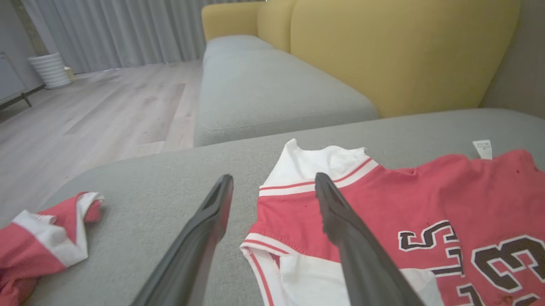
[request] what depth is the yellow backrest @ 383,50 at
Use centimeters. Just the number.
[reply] 63.2
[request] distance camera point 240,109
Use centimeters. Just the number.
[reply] 59.0
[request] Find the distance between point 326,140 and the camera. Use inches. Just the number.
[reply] 15.2
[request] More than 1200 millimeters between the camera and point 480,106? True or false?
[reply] false
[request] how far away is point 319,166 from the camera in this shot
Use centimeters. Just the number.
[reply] 29.5
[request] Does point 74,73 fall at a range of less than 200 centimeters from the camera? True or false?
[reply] false
